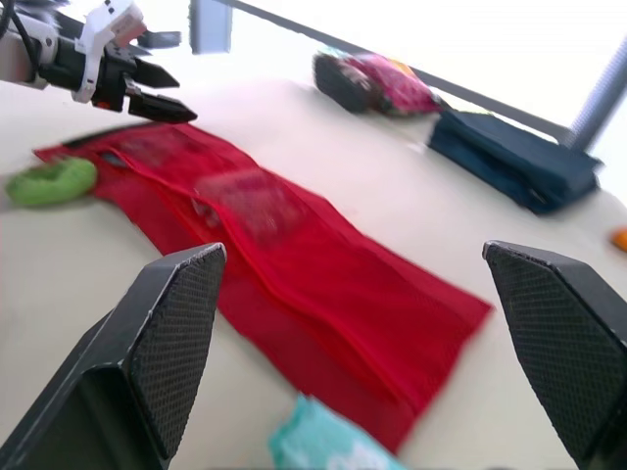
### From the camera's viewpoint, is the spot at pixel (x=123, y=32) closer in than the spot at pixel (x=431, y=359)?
No.

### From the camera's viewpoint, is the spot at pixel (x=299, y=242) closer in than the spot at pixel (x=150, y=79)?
Yes.

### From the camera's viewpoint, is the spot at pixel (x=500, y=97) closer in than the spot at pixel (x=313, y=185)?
No.

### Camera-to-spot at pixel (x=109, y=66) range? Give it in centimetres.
Approximately 39.6 cm.

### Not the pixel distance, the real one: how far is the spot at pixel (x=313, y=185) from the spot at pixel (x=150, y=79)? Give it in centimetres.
Approximately 24.6 cm.

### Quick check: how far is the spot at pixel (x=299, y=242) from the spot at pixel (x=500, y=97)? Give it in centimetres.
Approximately 67.4 cm.

